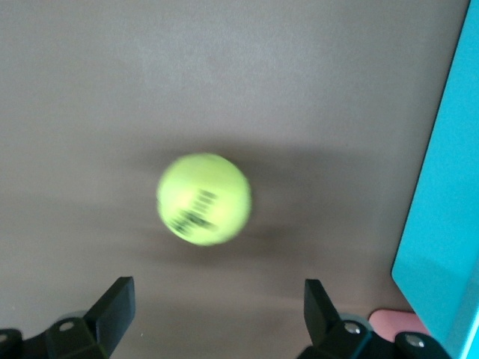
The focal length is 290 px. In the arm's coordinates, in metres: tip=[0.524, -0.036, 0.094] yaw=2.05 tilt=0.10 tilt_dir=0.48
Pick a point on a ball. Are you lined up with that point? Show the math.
Ball: at (203, 198)
Where the gripper would land: (228, 223)
Error right in the image ≈ -0.012 m
Error up in the image ≈ 0.044 m
Image right, in the arm's axes = (cos(yaw), sin(yaw)) = (cos(2.05), sin(2.05)) = (-0.461, 0.887)
Image up, in the arm's axes = (-sin(yaw), cos(yaw)) = (-0.887, -0.461)
Move = error right · image right + error up · image up = -0.012 · (-0.461, 0.887) + 0.044 · (-0.887, -0.461) = (-0.033, -0.031) m
Target = tip + move = (0.524, -0.036) + (-0.033, -0.031) = (0.491, -0.067) m
Distance to move = √((-0.033)² + (-0.031)²) = 0.045 m
Lined up (within 0.02 m)? 0.045 ≥ 0.02, so no
